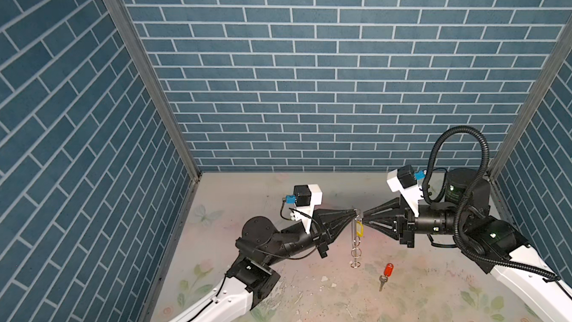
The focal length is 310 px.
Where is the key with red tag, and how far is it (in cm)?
(388, 269), 96.6 cm
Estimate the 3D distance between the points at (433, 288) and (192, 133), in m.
0.970
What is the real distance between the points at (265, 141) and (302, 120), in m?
0.170
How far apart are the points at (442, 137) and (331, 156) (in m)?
0.758
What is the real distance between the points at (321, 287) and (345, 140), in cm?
53.3
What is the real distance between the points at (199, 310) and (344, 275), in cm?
53.0
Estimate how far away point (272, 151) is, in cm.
119.7
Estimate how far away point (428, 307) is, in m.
0.900
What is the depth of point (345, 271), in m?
0.965
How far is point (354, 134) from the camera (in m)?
1.134
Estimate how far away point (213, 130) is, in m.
1.122
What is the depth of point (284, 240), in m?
0.606
